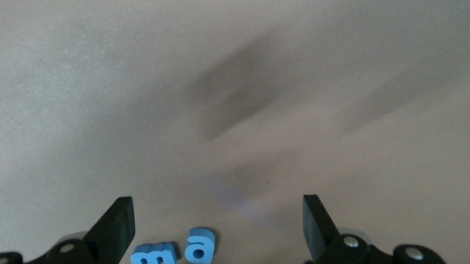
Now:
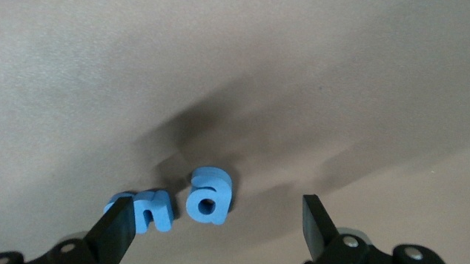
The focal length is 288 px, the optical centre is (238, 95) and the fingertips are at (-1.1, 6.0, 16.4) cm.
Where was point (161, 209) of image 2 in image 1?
[168, 256]
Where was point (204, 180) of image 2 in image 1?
[196, 238]
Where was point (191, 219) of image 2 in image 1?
[188, 261]
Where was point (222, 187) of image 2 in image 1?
[208, 242]
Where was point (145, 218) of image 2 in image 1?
[158, 261]
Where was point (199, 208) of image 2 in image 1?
[193, 254]
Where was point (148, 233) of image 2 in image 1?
out of view
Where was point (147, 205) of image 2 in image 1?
[159, 253]
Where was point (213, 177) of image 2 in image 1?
[202, 236]
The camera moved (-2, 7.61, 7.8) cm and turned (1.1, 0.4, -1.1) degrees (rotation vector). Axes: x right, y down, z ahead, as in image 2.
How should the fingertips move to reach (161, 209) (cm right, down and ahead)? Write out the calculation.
In image 1: (168, 256)
Lens distortion: small
Without the rotation = (168, 256) rotated by (-1.1, -0.4, 1.1) degrees = (162, 262)
Parallax in y = 262 - 209 = 53 px
Pixels from centre = 262 - 95 = 167 px
Depth = (focal length * move down - pixels from centre * move ahead) / parallax = (288 * 7.61 - 167 * 7.8) / 53 = (2191.68 - 1302.6) / 53 = 889.08 / 53 = 16.8 cm
Right of the camera = (x - centre x) * depth / focal length = (161 - 238) * 16.8 / 288 = -4.5 cm
Down from the camera = (y - centre y) * depth / focal length = (209 - 95) * 16.8 / 288 = 6.7 cm
From the fingertips = (right, down, depth) - fingertips = (-4.5, 6.7, 16.8) - (-1.1, 6.0, 16.4) = (-3.4, 0.7, 0.4) cm
Between the fingers? maybe
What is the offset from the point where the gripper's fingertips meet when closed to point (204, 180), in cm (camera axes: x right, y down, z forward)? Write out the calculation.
In image 1: (196, 238)
Lens distortion: small
Without the rotation = (196, 238) rotated by (-1.1, -0.4, 1.1) degrees = (191, 244)
Parallax in y = 244 - 180 = 64 px
Pixels from centre = 244 - 95 = 149 px
Depth = (focal length * move down - pixels from centre * move ahead) / parallax = (288 * 7.61 - 149 * 7.8) / 64 = (2191.68 - 1162.2) / 64 = 1029.48 / 64 = 16.1 cm
Right of the camera = (x - centre x) * depth / focal length = (204 - 238) * 16.1 / 288 = -1.9 cm
Down from the camera = (y - centre y) * depth / focal length = (180 - 95) * 16.1 / 288 = 4.8 cm
From the fingertips = (right, down, depth) - fingertips = (-1.9, 4.8, 16.1) - (-1.1, 6.0, 16.4) = (-0.8, -1.2, -0.3) cm
Between the fingers? maybe
